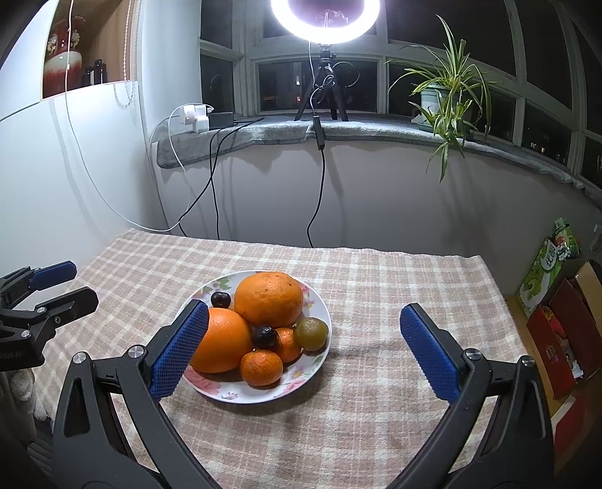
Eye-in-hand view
Does the green-brown fruit at (311, 332) fit in 2 in of space side to side?
Options: Yes | No
Answer: Yes
Between the checked tablecloth at (376, 413) and the white floral plate at (316, 301), what's the distance?
Options: 3.1 in | 5.7 in
Answer: 5.7 in
The checked tablecloth at (376, 413) — depth?
Options: 6.4 in | 4.5 in
Answer: 6.4 in
What's the distance to the green-brown fruit at (311, 332) from the camera position?
Options: 7.9 in | 4.5 in
Answer: 7.9 in
what depth is the white floral plate at (316, 301) at
Options: 41.7 in | 10.3 in | 20.7 in
Answer: 10.3 in
